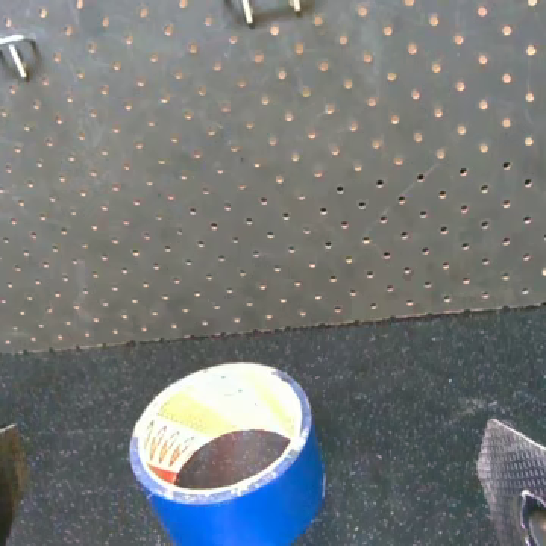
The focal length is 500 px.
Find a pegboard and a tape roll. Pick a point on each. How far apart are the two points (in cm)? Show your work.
Pegboard: pixel (370, 160), depth ≈ 31.7 cm
Tape roll: pixel (226, 457), depth ≈ 28.5 cm
Offset in the image plane ≈ 20.0 cm
Depth offset = 31.7 − 28.5 = 3.2 cm
Distance = √(offset in the image plane² + depth offset²) = √(20.0² + 3.2²) = 20.3 cm
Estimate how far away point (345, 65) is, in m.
0.294
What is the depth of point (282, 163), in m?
0.327
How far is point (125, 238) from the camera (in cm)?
37.2
